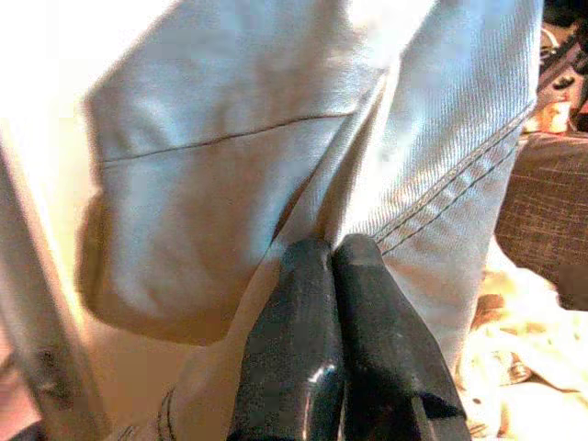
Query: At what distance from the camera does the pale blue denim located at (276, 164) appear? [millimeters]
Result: 102
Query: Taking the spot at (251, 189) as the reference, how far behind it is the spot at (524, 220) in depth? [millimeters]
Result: 580
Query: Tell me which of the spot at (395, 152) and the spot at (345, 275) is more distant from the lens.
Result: spot at (395, 152)
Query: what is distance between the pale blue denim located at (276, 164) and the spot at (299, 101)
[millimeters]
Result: 18
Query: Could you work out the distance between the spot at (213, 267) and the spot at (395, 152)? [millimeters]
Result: 63
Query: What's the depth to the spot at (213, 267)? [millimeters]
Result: 114
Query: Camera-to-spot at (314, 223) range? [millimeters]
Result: 99
